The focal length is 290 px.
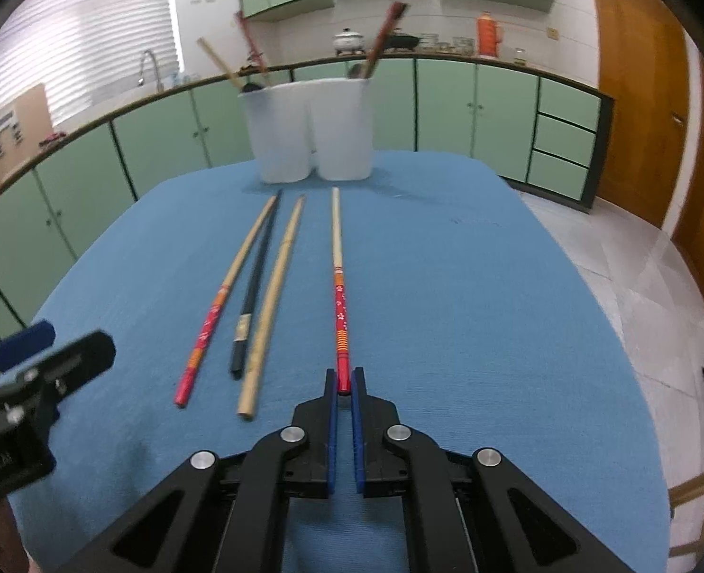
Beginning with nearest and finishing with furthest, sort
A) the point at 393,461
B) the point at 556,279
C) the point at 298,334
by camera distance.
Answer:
1. the point at 393,461
2. the point at 298,334
3. the point at 556,279

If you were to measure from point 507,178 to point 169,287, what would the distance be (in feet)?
6.054

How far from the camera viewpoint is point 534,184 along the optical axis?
144.2 centimetres

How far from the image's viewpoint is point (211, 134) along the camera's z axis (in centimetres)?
137.3

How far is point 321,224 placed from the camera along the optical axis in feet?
0.821

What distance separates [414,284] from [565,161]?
175.5 centimetres

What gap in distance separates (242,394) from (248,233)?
0.543 ft

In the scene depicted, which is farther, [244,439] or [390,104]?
[390,104]

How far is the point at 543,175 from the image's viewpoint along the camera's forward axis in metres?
1.376

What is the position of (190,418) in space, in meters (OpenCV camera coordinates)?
(-0.082, 0.066, 0.120)

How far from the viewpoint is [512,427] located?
0.354ft

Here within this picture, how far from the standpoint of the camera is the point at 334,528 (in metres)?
0.083

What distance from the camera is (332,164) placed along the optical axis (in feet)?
1.037

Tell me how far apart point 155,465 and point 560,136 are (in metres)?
1.911

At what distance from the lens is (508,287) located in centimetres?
17.8

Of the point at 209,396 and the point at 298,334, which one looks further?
the point at 298,334

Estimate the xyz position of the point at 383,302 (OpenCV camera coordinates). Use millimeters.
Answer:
(19, 10, 174)

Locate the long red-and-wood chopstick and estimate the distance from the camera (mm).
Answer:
[338,268], 195 mm
